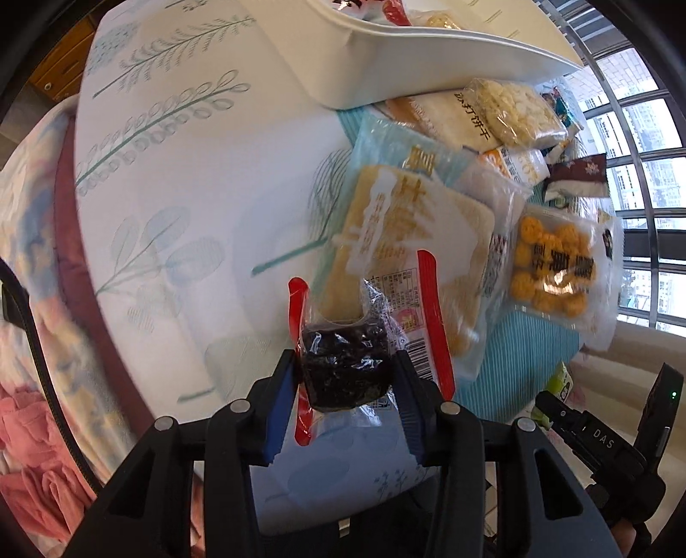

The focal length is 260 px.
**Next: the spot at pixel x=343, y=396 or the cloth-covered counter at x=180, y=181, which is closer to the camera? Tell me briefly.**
The spot at pixel x=343, y=396, by the look of it.

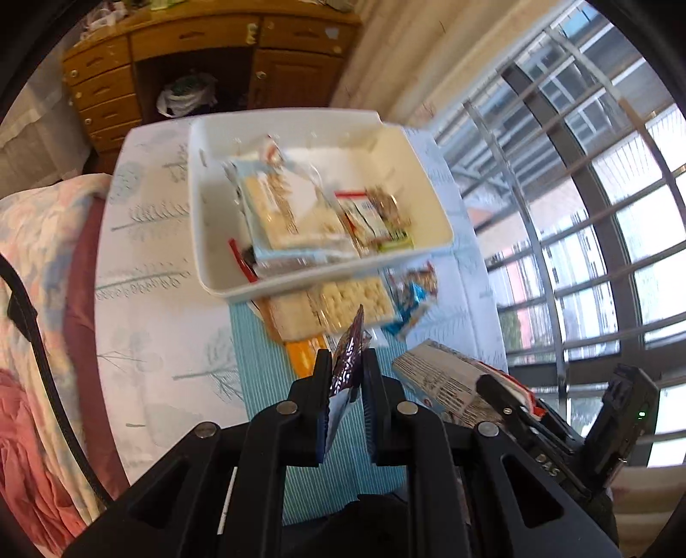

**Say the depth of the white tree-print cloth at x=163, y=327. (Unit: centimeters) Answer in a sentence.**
The depth is 27.6 centimetres.

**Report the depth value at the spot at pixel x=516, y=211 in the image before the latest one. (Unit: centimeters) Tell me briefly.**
Looks like 15.5 centimetres.

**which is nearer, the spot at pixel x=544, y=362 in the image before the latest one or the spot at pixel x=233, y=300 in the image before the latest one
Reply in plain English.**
The spot at pixel x=233, y=300 in the image before the latest one, I think.

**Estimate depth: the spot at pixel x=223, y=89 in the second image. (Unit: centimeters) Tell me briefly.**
Looks like 99.5 centimetres.

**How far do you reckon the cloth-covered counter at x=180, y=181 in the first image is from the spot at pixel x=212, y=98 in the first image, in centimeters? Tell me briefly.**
Around 6.3 centimetres.

